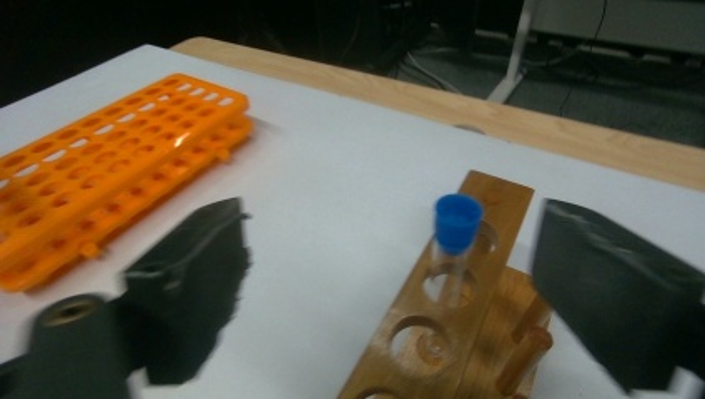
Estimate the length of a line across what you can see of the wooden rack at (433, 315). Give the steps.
True size ≈ 6.1 cm
Edge pixels: (408, 278), (541, 356)
Size in pixels = √((541 − 408)² + (356 − 278)²) = 154 px
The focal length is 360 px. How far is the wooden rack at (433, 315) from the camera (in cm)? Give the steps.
Distance = focal length × true size ÷ size in pixels = 360 × 6.1 ÷ 154 = 14.3 cm
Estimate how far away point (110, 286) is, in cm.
26.6
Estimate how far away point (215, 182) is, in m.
0.341
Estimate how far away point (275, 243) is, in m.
0.283
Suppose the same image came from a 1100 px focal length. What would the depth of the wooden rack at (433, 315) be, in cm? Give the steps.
Distance = focal length × true size ÷ size in pixels = 1100 × 6.1 ÷ 154 = 43.6 cm
